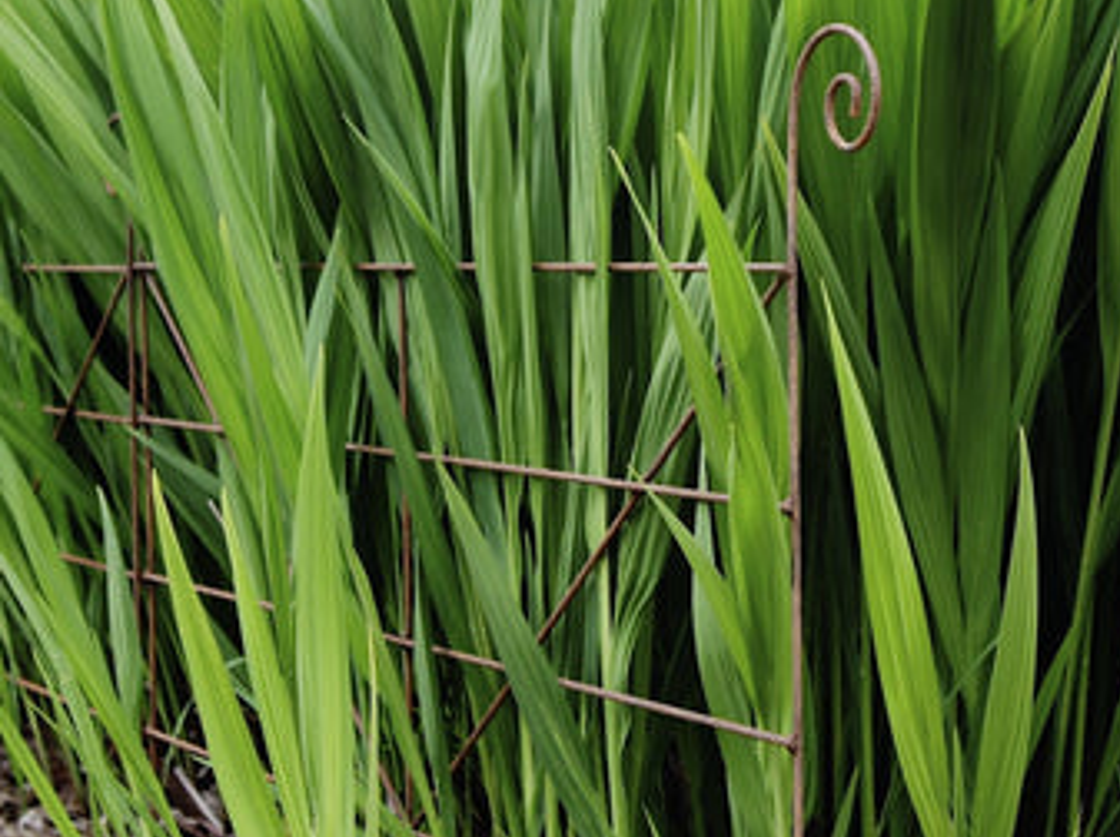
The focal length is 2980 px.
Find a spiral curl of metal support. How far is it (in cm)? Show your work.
Position in the image: (839, 94)
Endpoints: (795, 181), (852, 28)
Span in the image = √((852 − 795)² + (181 − 28)²) = 163 px
Real span ≈ 9.0 cm
Depth = focal length × real span / span in the image = 2980 × 9.0 / 163 = 164.5 cm
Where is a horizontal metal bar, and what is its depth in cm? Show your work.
Position in the image: (410, 267)
Endpoints: (24, 267), (789, 267)
Span in the image = 789 − 24 = 765 px
Real span ≈ 48.6 cm
Depth = focal length × real span / span in the image = 2980 × 48.6 / 765 = 189.3 cm
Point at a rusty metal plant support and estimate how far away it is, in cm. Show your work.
Position in the image: (633, 503)
Endpoints: (134, 244), (802, 752)
Span in the image = √((802 − 134)² + (752 − 244)²) = 839 px
Real span ≈ 48.2 cm
Depth = focal length × real span / span in the image = 2980 × 48.2 / 839 = 171.2 cm
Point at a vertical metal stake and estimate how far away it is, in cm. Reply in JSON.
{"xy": [795, 523], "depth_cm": 159.1}
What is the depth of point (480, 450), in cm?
180.6
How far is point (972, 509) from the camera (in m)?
1.64
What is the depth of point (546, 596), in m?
1.82
